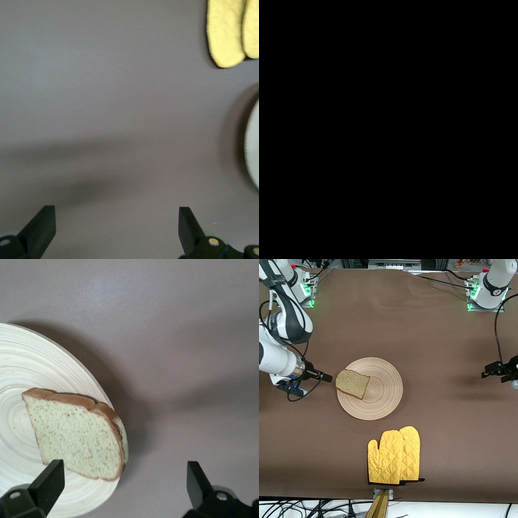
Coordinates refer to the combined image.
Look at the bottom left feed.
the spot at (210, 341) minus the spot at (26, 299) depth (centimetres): -3.6
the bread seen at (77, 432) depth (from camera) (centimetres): 25.7
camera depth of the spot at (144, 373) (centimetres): 25.6
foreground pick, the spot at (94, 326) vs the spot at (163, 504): spot at (94, 326)
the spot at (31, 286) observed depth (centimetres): 25.3
